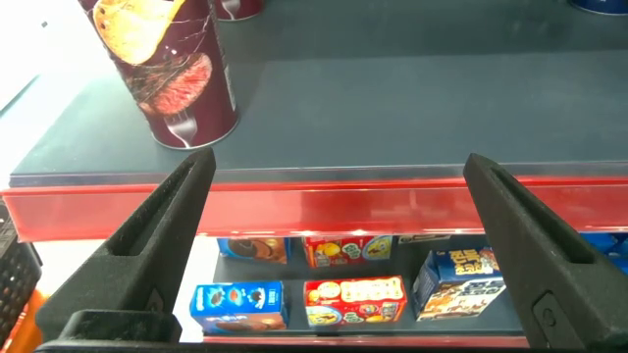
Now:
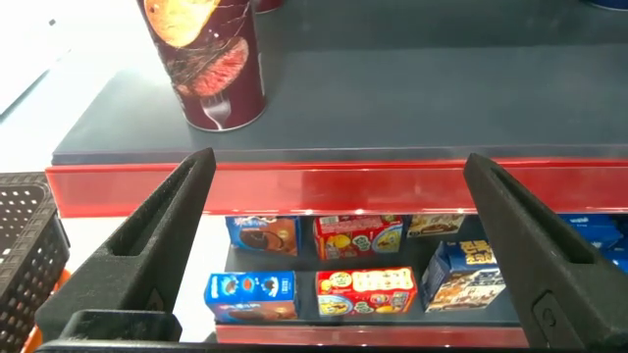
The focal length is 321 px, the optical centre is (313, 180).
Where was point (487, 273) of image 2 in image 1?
[477, 283]
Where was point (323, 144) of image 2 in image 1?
[294, 163]
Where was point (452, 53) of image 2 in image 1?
[435, 61]
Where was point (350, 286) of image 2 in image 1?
[339, 297]
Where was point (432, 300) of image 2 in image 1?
[422, 309]
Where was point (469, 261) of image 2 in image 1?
[458, 271]
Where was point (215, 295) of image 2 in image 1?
[200, 307]
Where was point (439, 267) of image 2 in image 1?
[428, 277]
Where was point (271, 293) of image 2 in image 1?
[257, 305]
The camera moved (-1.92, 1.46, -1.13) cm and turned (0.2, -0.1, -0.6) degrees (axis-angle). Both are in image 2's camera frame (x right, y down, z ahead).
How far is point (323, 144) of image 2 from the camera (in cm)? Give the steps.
Match in image 1: (294, 163)
Lens distortion: small
Without the rotation = (294, 163) rotated by (-0.2, 0.1, 0.6) degrees = (295, 164)
Disparity in x = 295 - 323 = -28 px
Pixels from centre = 295 - 313 = -18 px
Depth = (focal length · move right - pixels from centre · move ahead) / disparity = (321 · (-1.92) - (-18) · (-1.13)) / (-28) = (-616.32 - 20.34) / (-28) = -636.66 / (-28) = 22.7 cm
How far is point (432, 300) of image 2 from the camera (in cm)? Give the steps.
Match in image 1: (422, 309)
Lens distortion: small
Without the rotation = (422, 309) rotated by (-0.2, 0.1, 0.6) degrees = (421, 312)
Disparity in y = 312 - 300 = 12 px
Pixels from centre = 312 - 180 = 132 px
Depth = (focal length · move down - pixels from centre · move ahead) / disparity = (321 · 1.46 - 132 · (-1.13)) / 12 = (468.66 - (-149.16)) / 12 = 617.82 / 12 = 51.5 cm
